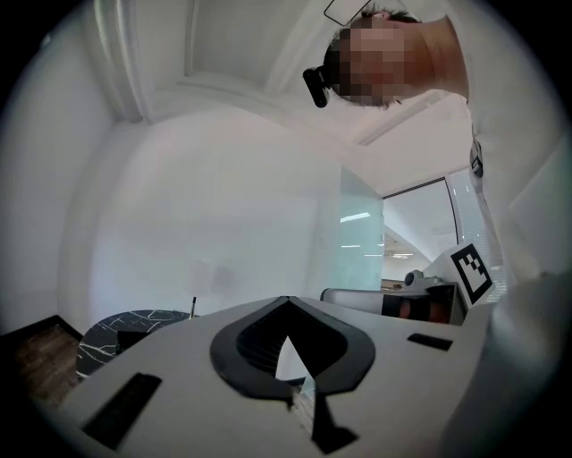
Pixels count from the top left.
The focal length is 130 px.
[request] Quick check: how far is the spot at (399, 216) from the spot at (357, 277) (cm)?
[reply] 194.1 cm
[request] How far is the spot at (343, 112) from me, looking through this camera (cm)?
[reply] 155.4 cm
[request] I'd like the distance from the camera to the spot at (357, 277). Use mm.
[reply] 1286 mm
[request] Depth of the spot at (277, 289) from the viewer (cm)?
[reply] 96.6 cm
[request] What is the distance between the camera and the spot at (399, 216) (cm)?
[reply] 224.3 cm
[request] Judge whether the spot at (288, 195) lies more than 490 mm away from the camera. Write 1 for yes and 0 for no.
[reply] 1
